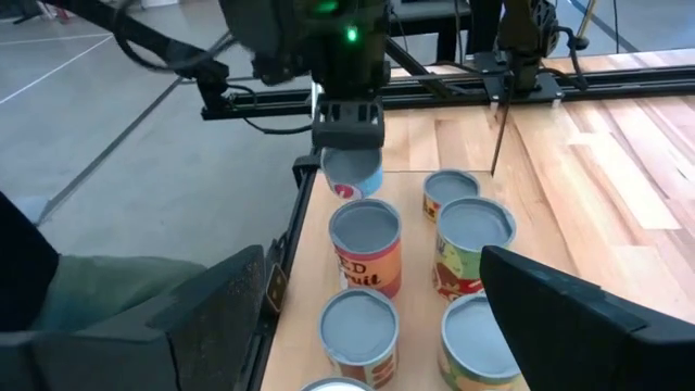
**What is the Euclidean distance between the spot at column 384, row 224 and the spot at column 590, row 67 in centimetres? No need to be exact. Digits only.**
65

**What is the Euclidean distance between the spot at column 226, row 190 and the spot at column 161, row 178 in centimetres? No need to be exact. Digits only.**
45

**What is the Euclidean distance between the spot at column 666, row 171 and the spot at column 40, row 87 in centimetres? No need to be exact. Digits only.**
443

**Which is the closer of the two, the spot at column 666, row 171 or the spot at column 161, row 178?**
spot at column 666, row 171

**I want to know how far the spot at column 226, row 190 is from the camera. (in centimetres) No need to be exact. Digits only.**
186

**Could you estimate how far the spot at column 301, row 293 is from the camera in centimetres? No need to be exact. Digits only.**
41

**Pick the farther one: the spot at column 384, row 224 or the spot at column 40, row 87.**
spot at column 40, row 87

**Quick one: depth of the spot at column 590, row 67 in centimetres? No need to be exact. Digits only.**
70

